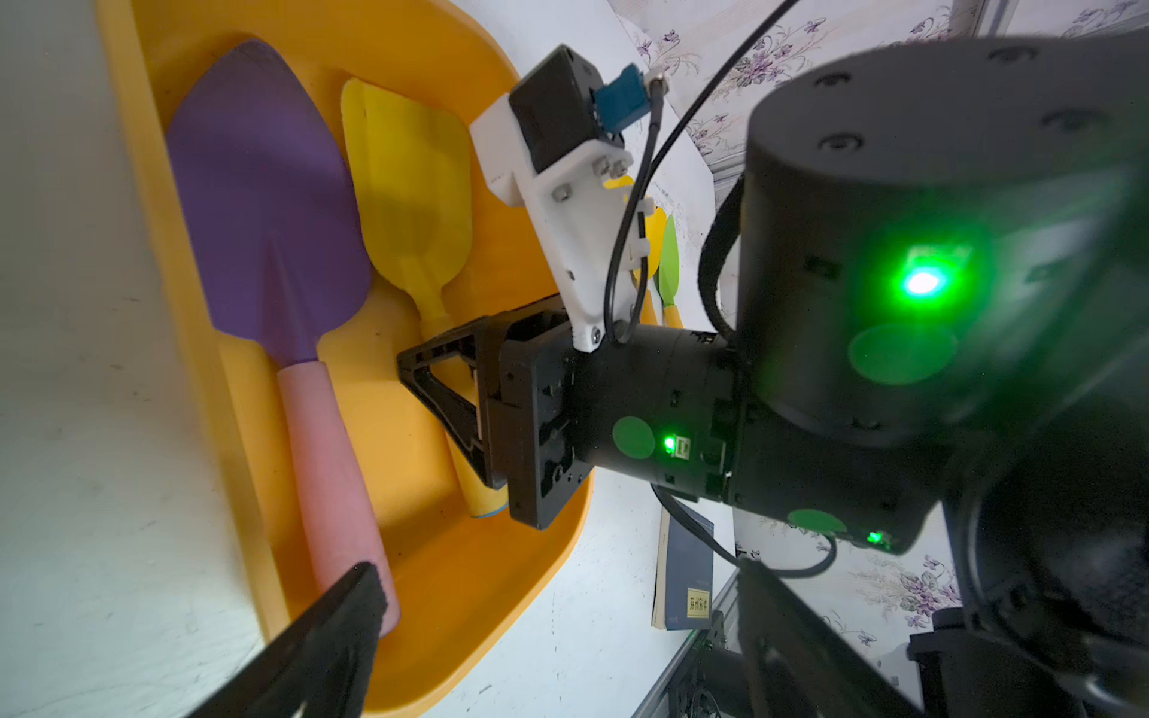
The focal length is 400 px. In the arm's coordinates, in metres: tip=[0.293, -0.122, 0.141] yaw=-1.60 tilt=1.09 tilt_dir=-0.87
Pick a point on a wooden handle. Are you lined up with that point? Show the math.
Wooden handle: at (341, 527)
Going straight down, the gripper lands at: (338, 521)
Gap right in the picture ≈ 0.001 m
Gap up in the picture ≈ -0.003 m
Picture right, in the arm's axes = (cos(yaw), sin(yaw)) = (cos(-1.60), sin(-1.60)) = (-0.029, -1.000)
Picture up, in the arm's axes = (-sin(yaw), cos(yaw)) = (1.000, -0.029)
Move = gap right × picture right + gap up × picture up = 0.001 × (-0.029, -1.000) + (-0.003) × (1.000, -0.029) = (-0.003, -0.001) m
Target = tip + move = (0.293, -0.122) + (-0.003, -0.001) = (0.290, -0.123) m
Length of the move = √((-0.003)² + (-0.001)²) = 0.003 m
Lined up (within 0.02 m)? 0.003 < 0.02, so yes
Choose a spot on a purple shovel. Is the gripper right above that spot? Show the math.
Purple shovel: at (257, 160)
Going straight down, the gripper lands at: (338, 521)
Gap right in the picture ≈ -0.036 m
Gap up in the picture ≈ 0.130 m
Picture right, in the arm's axes = (cos(yaw), sin(yaw)) = (cos(-1.60), sin(-1.60)) = (-0.029, -1.000)
Picture up, in the arm's axes = (-sin(yaw), cos(yaw)) = (1.000, -0.029)
Move = gap right × picture right + gap up × picture up = -0.036 × (-0.029, -1.000) + 0.130 × (1.000, -0.029) = (0.131, 0.032) m
Target = tip + move = (0.293, -0.122) + (0.131, 0.032) = (0.424, -0.090) m
Length of the move = √(0.131² + 0.032²) = 0.135 m
Lined up (within 0.02 m)? 0.135 ≥ 0.02, so no
